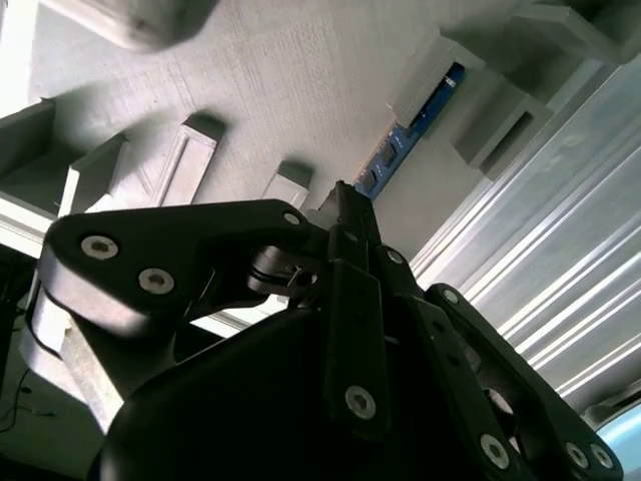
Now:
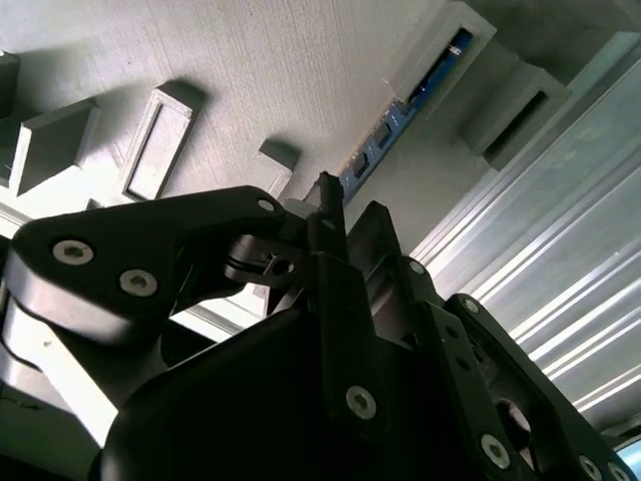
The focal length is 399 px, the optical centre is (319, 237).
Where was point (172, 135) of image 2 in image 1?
[198, 164]
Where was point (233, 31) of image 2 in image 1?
[250, 69]
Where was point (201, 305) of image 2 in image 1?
[227, 313]
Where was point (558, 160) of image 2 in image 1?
[546, 164]
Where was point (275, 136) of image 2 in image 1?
[290, 158]
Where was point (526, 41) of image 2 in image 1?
[512, 64]
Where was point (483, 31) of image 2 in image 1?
[474, 65]
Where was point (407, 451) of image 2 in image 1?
on the gripper
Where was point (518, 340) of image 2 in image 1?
[518, 325]
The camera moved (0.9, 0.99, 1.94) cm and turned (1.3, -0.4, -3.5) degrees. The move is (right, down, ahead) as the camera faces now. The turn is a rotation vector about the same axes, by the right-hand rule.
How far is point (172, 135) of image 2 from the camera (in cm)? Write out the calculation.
In image 1: (198, 164)
Lens distortion: small
With the camera's turn undone = (198, 164) rotated by (-1.3, 0.4, 3.5) degrees = (206, 166)
Disparity in x = 206 - 172 = 34 px
Pixels from centre = 206 - 319 = -113 px
Depth = (focal length × move right - pixels from centre × move ahead) / disparity = (399 × 0.9 - (-113) × 1.94) / 34 = (359.1 - (-219.22)) / 34 = 578.32 / 34 = 17.0 cm
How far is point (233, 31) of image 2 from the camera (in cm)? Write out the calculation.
In image 1: (250, 69)
Lens distortion: small
With the camera's turn undone = (250, 69) rotated by (-1.3, 0.4, 3.5) degrees = (263, 76)
Disparity in y = 76 - 31 = 45 px
Pixels from centre = 76 - 237 = -161 px
Depth = (focal length × move down - pixels from centre × move ahead) / disparity = (399 × 0.99 - (-161) × 1.94) / 45 = (395.01 - (-312.34)) / 45 = 707.35 / 45 = 15.7 cm
